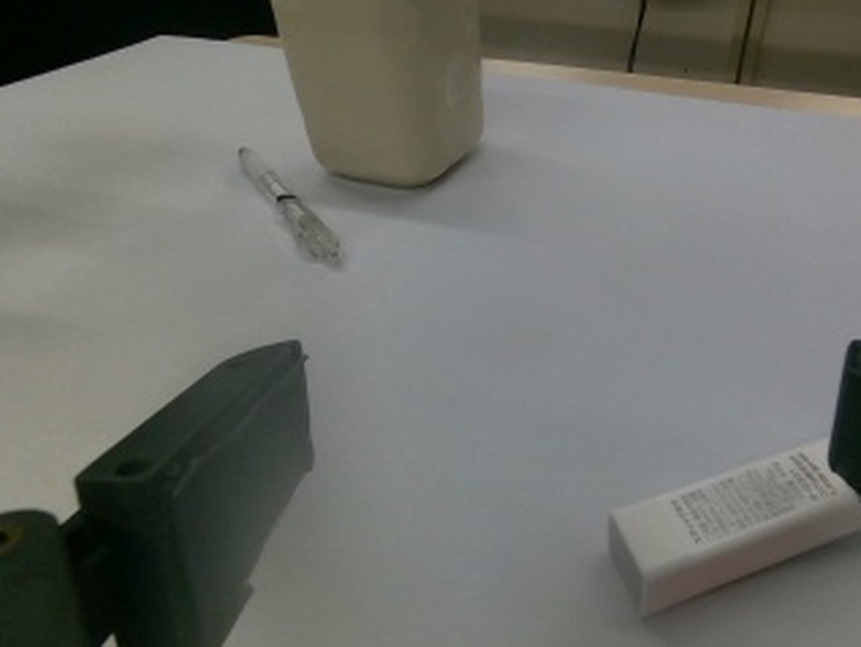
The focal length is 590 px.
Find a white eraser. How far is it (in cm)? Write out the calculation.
Position in the image: (723, 526)
Endpoints: (717, 478), (754, 568)
Apparent span = sqrt((754 - 717)^2 + (568 - 478)^2) = 97 px
Physical span ≈ 2.2 cm
Depth = focal length * physical span / apparent span = 590 * 2.2 / 97 = 13.4 cm
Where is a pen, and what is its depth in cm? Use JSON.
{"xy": [313, 232], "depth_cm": 27.1}
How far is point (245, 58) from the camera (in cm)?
51.9
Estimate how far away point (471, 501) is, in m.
0.167
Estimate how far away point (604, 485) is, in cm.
17.0
